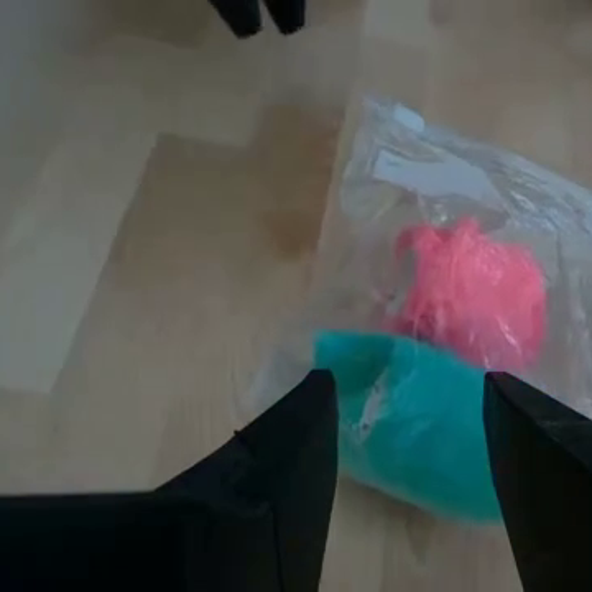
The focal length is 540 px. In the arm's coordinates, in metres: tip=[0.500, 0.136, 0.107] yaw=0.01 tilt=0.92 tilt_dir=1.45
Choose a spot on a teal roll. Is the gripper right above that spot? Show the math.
Teal roll: pixel (400, 431)
Where the gripper would land: (361, 462)
Gap right in the picture ≈ 0.010 m
Gap up in the picture ≈ 0.008 m
Picture right, in the arm's axes = (cos(yaw), sin(yaw)) = (cos(0.01), sin(0.01)) = (1.000, 0.010)
Picture up, in the arm's axes = (-sin(yaw), cos(yaw)) = (-0.010, 1.000)
Move = gap right × picture right + gap up × picture up = 0.010 × (1.000, 0.010) + 0.008 × (-0.010, 1.000) = (0.010, 0.008) m
New position = tip + move = (0.500, 0.136) + (0.010, 0.008) = (0.510, 0.144) m
Distance to move = √(0.010² + 0.008²) = 0.013 m
Lined up (within 0.02 m)? 0.013 < 0.02, so yes
